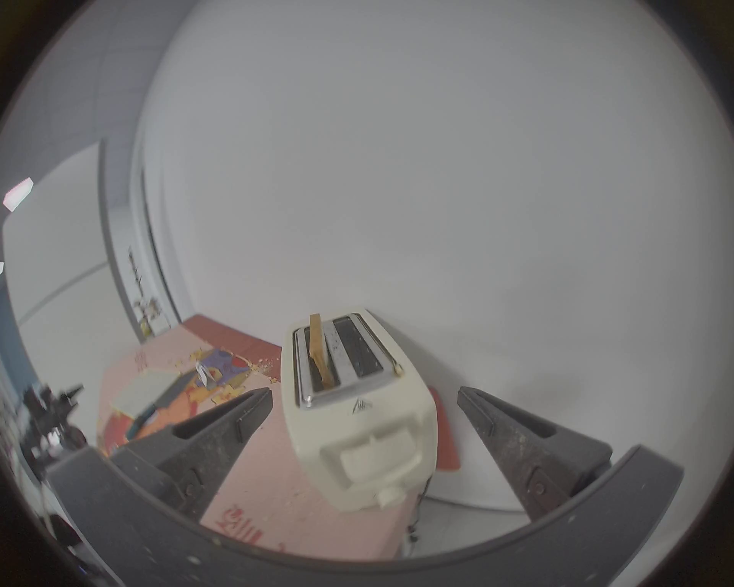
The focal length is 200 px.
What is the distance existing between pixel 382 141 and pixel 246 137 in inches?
12.14

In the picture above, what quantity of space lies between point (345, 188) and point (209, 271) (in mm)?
641

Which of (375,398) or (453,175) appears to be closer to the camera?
(375,398)

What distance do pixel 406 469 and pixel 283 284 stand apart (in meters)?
0.373

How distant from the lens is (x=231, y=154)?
336mm

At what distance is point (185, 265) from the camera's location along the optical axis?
769 millimetres

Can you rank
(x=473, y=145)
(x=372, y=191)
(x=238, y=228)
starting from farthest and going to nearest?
(x=238, y=228), (x=372, y=191), (x=473, y=145)

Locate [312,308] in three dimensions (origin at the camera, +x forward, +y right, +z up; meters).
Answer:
(0.375, -0.105, -0.030)

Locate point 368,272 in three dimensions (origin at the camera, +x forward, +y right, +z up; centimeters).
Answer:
(28.2, 0.2, 2.9)

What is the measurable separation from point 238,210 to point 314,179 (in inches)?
9.66

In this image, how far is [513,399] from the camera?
243 millimetres

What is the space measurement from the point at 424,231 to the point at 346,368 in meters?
0.173

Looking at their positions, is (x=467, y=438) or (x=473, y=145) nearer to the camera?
(x=473, y=145)

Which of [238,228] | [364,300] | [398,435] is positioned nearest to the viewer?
[398,435]

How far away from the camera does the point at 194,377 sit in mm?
405

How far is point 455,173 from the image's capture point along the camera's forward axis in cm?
17.9

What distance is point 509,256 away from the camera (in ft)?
0.602

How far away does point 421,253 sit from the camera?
0.235m

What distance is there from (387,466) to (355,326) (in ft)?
0.541

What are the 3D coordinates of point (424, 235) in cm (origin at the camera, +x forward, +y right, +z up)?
(22.3, 6.8, 6.8)

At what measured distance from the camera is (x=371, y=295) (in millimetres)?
296

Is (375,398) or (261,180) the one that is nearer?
(375,398)

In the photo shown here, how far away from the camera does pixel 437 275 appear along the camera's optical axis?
0.770 ft
